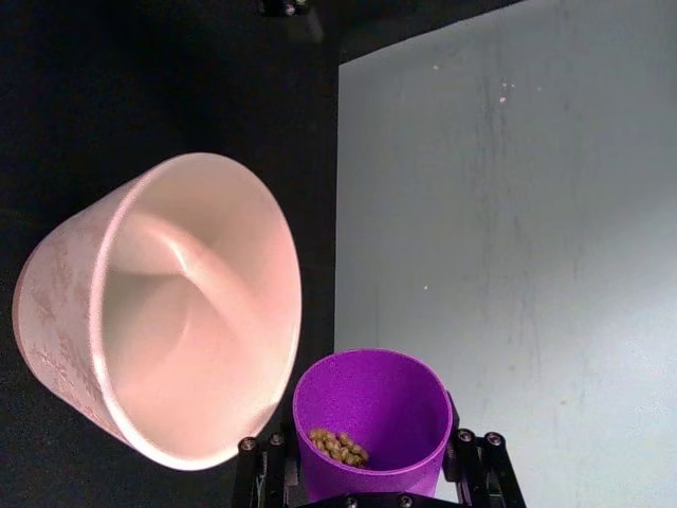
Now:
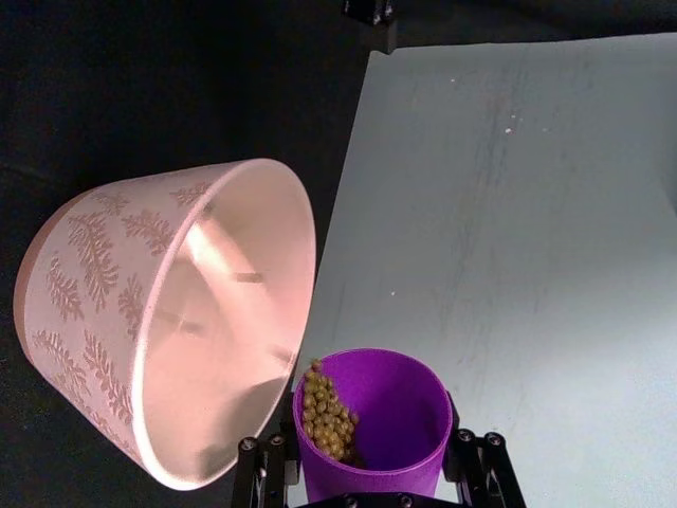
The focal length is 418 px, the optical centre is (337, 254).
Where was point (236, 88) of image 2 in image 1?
[197, 113]
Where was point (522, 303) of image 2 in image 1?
[559, 266]
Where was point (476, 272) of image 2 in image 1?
[504, 246]
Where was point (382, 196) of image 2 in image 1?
[393, 195]
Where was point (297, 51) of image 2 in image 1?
[255, 69]
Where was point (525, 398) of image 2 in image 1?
[587, 364]
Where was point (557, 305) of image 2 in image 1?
[598, 260]
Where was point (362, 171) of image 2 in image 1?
[369, 176]
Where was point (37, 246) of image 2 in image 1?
[23, 275]
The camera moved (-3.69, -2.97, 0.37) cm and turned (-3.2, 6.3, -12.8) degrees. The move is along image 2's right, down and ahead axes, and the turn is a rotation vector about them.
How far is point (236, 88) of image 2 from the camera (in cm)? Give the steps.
In image 1: (197, 113)
Lens distortion: small
Without the rotation = (197, 113) rotated by (3.2, -6.3, 12.8) degrees = (181, 45)
Disparity in x = 181 − 236 = -55 px
Pixels from centre = 181 − 337 = -156 px
Depth = (focal length × move right − pixels from centre × move ahead) ÷ disparity = (418 × (-3.69) − (-156) × 0.37) ÷ (-55) = (-1542.42 − (-57.72)) ÷ (-55) = -1484.7 ÷ (-55) = 27.0 cm
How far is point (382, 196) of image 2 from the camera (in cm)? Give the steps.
In image 1: (393, 195)
Lens distortion: small
Without the rotation = (393, 195) rotated by (3.2, -6.3, 12.8) degrees = (362, 181)
Disparity in x = 362 − 382 = -20 px
Pixels from centre = 362 − 337 = 25 px
Depth = (focal length × move right − pixels from centre × move ahead) ÷ disparity = (418 × (-3.69) − 25 × 0.37) ÷ (-20) = (-1542.42 − 9.25) ÷ (-20) = -1551.67 ÷ (-20) = 77.6 cm
